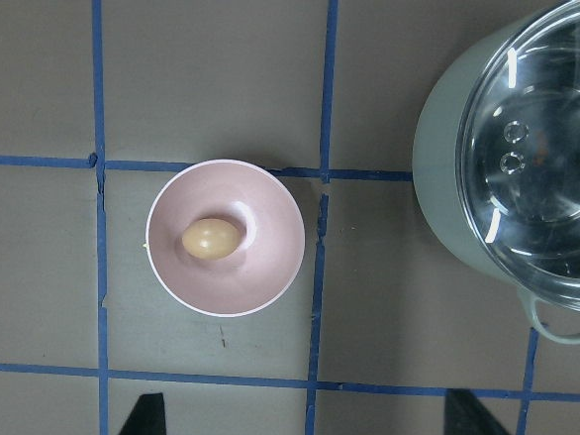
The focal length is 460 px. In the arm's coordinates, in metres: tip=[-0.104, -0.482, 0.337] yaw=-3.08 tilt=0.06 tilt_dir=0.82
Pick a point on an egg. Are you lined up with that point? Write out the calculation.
Egg: at (211, 238)
Going straight down, the gripper lands at: (291, 257)
Error right in the picture ≈ -0.081 m
Error up in the picture ≈ 0.015 m
Picture right, in the arm's axes = (cos(yaw), sin(yaw)) = (cos(-3.08), sin(-3.08)) = (-0.998, -0.062)
Picture up, in the arm's axes = (-sin(yaw), cos(yaw)) = (0.062, -0.998)
Move = error right × picture right + error up × picture up = -0.081 × (-0.998, -0.062) + 0.015 × (0.062, -0.998) = (0.082, -0.010) m
New position = tip + move = (-0.104, -0.482) + (0.082, -0.010) = (-0.022, -0.492) m
Length of the move = √(0.082² + (-0.010)²) = 0.083 m
Lined up (within 0.02 m)? 0.083 ≥ 0.02, so no
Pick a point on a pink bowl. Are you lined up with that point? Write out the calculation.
Pink bowl: at (236, 192)
Going straight down, the gripper lands at: (291, 257)
Error right in the picture ≈ -0.057 m
Error up in the picture ≈ 0.060 m
Picture right, in the arm's axes = (cos(yaw), sin(yaw)) = (cos(-3.08), sin(-3.08)) = (-0.998, -0.062)
Picture up, in the arm's axes = (-sin(yaw), cos(yaw)) = (0.062, -0.998)
Move = error right × picture right + error up × picture up = -0.057 × (-0.998, -0.062) + 0.060 × (0.062, -0.998) = (0.061, -0.056) m
New position = tip + move = (-0.104, -0.482) + (0.061, -0.056) = (-0.043, -0.538) m
Length of the move = √(0.061² + (-0.056)²) = 0.083 m
Lined up (within 0.02 m)? 0.083 ≥ 0.02, so no
